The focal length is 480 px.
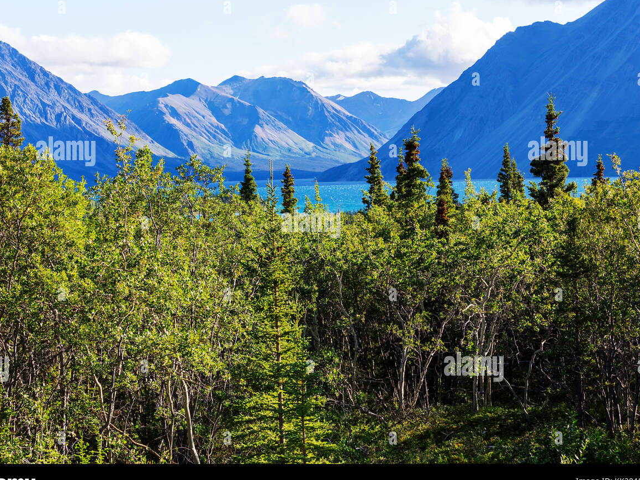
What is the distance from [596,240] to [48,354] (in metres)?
26.1

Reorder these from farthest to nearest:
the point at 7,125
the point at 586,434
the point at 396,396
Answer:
the point at 7,125 → the point at 396,396 → the point at 586,434

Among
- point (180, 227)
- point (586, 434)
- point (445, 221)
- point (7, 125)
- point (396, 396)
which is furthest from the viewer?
point (7, 125)

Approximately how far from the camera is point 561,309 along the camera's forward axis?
22820mm

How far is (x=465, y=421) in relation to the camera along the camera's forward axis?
89.7 ft

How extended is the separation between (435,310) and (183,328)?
1891 cm

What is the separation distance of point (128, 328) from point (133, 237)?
4.46 metres

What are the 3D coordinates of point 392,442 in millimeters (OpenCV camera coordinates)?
(3856, 10781, 25470)

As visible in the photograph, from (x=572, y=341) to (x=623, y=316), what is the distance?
302cm

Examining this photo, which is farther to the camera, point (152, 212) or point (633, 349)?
point (152, 212)

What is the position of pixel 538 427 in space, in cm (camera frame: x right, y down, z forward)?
(1118, 960, 2465)

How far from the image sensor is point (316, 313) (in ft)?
106

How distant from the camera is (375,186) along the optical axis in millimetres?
73781

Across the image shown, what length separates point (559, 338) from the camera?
2518 cm

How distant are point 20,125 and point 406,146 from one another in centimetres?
4898

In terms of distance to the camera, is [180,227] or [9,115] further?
[9,115]

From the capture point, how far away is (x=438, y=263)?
2550 centimetres

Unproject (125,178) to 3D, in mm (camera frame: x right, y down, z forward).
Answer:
(-9265, -2944, 22763)

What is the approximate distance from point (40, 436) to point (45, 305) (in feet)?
15.9

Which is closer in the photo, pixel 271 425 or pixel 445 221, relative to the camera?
pixel 271 425

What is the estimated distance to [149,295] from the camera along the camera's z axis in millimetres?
15630

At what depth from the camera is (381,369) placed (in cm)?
3567

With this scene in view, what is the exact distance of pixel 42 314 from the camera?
1760 cm
